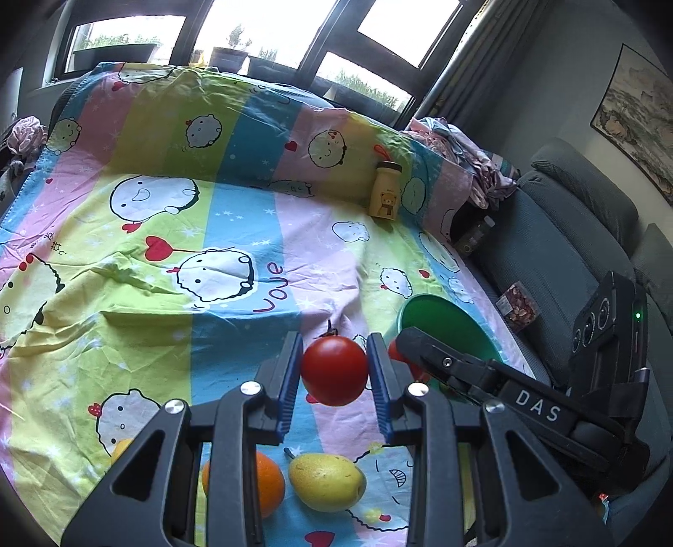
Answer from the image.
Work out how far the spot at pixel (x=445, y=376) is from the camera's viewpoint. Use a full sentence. From the viewpoint of this photo, the spot at pixel (x=445, y=376) is 0.118 meters away.
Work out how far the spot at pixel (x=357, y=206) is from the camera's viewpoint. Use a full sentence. From the viewpoint of this photo, the spot at pixel (x=357, y=206) is 0.596 meters away.
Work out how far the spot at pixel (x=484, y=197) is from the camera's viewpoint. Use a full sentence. From the viewpoint of this photo, the spot at pixel (x=484, y=197) is 0.685 meters away.
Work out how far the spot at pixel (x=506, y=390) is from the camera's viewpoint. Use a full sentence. From the viewpoint of this photo, the spot at pixel (x=506, y=390) is 0.076 meters away.
